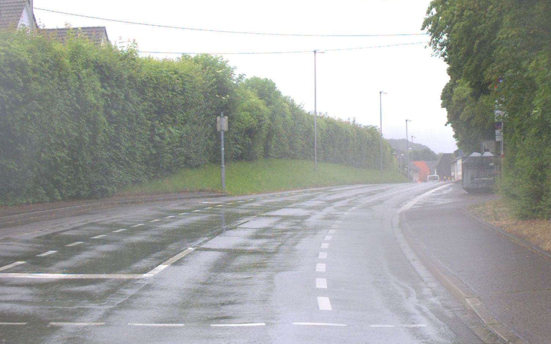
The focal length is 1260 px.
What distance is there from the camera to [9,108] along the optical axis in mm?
31248

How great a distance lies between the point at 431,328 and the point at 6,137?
21.7 m

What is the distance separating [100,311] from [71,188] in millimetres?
25636

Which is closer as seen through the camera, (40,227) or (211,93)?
(40,227)

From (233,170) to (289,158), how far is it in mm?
23260

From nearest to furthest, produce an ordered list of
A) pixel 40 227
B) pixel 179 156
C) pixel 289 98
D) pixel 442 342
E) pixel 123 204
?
pixel 442 342, pixel 40 227, pixel 123 204, pixel 179 156, pixel 289 98

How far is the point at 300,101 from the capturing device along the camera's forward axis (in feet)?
254

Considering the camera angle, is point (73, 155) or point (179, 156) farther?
point (179, 156)

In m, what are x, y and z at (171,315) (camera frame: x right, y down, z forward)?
(-0.99, 1.35, 11.98)

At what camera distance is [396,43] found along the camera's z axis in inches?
433

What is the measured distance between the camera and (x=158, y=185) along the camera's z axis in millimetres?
45307

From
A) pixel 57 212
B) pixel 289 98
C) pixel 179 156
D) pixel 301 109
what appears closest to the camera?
pixel 57 212

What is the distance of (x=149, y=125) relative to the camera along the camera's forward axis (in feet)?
145

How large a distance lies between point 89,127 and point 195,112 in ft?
37.7

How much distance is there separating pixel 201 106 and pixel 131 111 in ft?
27.3

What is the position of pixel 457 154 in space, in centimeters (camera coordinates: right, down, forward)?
(160, -15, 1106)

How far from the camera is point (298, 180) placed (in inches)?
2535

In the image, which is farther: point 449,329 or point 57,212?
point 57,212

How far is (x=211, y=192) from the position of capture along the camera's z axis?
1942 inches

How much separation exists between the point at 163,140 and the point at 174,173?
2433mm

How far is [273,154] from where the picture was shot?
68824 millimetres

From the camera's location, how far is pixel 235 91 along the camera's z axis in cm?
5579

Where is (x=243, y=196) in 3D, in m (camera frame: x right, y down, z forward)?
(-1.24, 0.96, 49.37)
